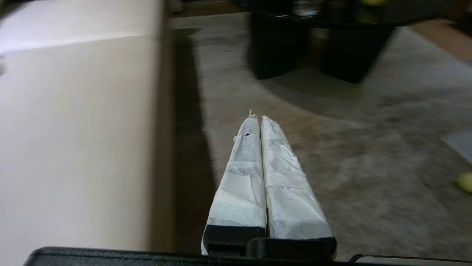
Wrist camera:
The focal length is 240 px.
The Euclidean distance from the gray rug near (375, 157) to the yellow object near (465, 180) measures 273 mm.
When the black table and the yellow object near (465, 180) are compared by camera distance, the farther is the black table.
